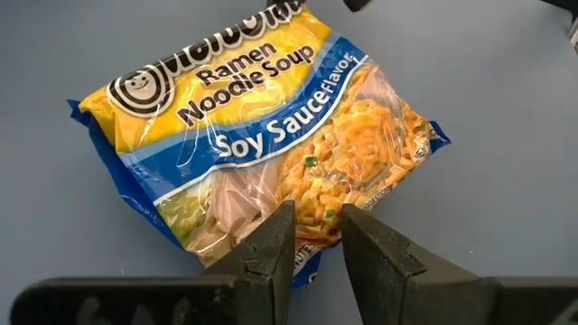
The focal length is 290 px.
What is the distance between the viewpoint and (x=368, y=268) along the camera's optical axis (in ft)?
0.255

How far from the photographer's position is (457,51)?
213 mm

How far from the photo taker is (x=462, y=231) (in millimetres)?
145

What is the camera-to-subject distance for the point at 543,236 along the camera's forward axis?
0.497ft

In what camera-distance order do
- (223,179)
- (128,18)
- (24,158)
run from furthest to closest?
(128,18) > (24,158) > (223,179)

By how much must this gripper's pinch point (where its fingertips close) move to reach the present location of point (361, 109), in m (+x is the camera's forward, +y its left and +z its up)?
(0.001, -0.016, 0.040)

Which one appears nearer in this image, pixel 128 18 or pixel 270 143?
pixel 270 143

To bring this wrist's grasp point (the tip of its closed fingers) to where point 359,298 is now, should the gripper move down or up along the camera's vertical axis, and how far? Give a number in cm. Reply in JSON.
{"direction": "down", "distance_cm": 2.0}

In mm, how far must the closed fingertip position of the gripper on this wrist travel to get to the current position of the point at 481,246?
93

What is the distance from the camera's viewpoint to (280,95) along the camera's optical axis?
108 millimetres

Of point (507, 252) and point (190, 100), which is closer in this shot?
point (190, 100)

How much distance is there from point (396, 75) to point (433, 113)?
0.033 m

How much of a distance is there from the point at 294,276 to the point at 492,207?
0.399 feet

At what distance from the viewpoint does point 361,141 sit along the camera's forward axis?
0.106m

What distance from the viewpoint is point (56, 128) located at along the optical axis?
134 mm

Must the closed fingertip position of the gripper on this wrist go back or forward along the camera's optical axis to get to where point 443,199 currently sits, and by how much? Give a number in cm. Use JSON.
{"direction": "forward", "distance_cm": 4.1}

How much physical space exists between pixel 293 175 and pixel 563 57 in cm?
28.0

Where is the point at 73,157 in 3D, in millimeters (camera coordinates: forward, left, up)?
(132, 100, 4)

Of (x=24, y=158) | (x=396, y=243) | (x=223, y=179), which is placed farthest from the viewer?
(x=24, y=158)

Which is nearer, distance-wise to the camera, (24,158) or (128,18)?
(24,158)

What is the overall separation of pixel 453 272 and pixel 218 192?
0.068 metres

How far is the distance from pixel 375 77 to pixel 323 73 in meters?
0.021

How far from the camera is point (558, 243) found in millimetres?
151

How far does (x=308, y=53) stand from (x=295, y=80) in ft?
0.049

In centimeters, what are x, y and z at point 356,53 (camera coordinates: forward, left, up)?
(12.1, -2.7, 4.6)

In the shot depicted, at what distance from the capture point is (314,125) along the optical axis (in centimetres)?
10.7

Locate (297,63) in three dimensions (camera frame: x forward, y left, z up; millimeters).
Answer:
(114, -2, 40)
